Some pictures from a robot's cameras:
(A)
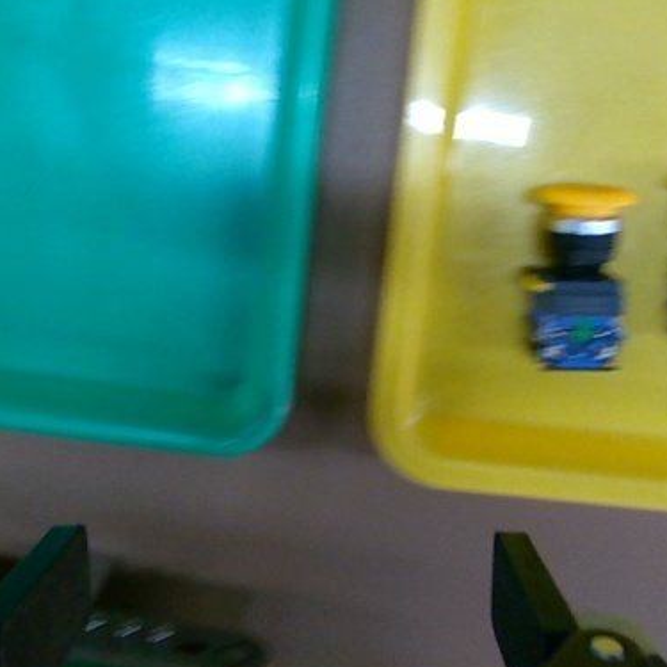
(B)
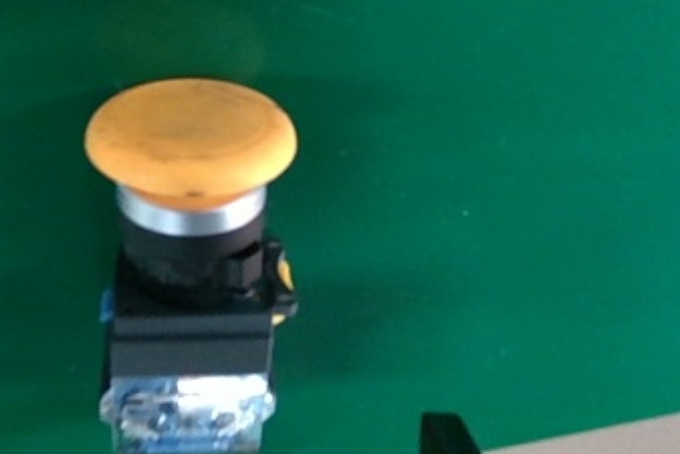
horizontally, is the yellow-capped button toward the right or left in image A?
right

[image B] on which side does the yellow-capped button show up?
left

